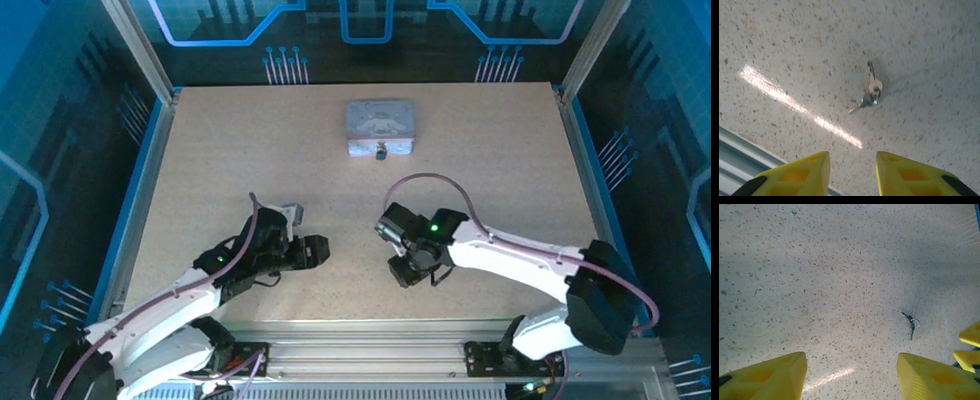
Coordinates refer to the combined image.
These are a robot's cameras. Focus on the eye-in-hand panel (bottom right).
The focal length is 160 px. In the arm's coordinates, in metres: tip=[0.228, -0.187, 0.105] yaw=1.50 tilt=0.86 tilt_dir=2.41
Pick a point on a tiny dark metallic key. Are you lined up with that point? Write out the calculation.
Tiny dark metallic key: at (910, 323)
Where the gripper would land, going straight down: (800, 345)
Error right in the picture ≈ 0.191 m
Error up in the picture ≈ 0.028 m
Picture right, in the arm's axes = (cos(yaw), sin(yaw)) = (cos(1.50), sin(1.50)) = (0.071, 0.997)
Picture up, in the arm's axes = (-sin(yaw), cos(yaw)) = (-0.997, 0.071)
Move = error right × picture right + error up × picture up = 0.191 × (0.071, 0.997) + 0.028 × (-0.997, 0.071) = (-0.014, 0.192) m
Target = tip + move = (0.228, -0.187) + (-0.014, 0.192) = (0.214, 0.005) m
Length of the move = √((-0.014)² + 0.192²) = 0.193 m
Lined up (within 0.02 m)? 0.193 ≥ 0.02, so no
